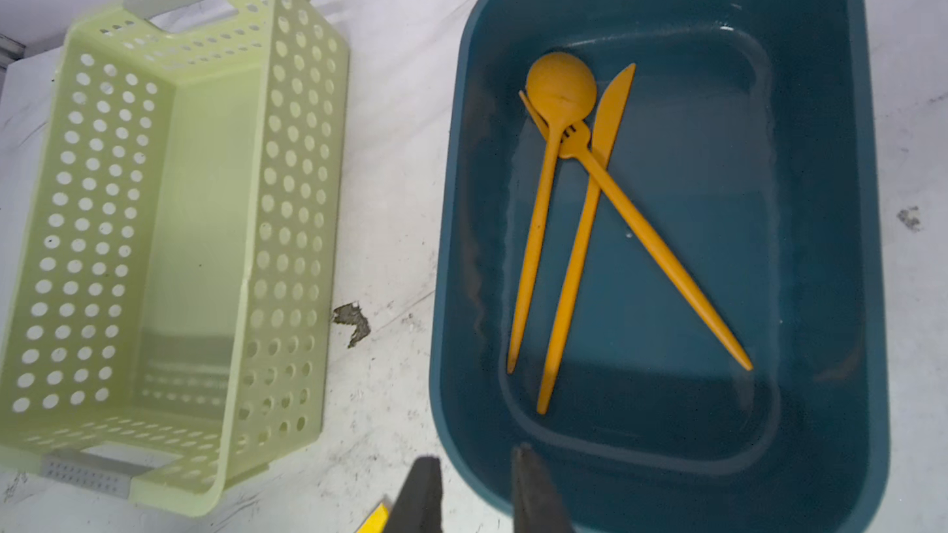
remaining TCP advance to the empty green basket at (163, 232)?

27 centimeters

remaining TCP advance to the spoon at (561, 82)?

19 centimeters

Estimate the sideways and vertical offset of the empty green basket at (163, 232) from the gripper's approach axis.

Left 26 centimeters / down 9 centimeters

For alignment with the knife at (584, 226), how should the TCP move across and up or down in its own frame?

Right 7 centimeters / down 2 centimeters

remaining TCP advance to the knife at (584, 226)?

15 centimeters

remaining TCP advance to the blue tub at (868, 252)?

7 centimeters

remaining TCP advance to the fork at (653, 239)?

14 centimeters

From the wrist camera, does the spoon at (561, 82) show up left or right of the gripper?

Right

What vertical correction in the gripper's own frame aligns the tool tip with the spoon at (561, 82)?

Up 4 centimeters

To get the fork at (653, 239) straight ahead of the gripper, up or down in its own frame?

Down

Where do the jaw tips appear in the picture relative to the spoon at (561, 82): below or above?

Below

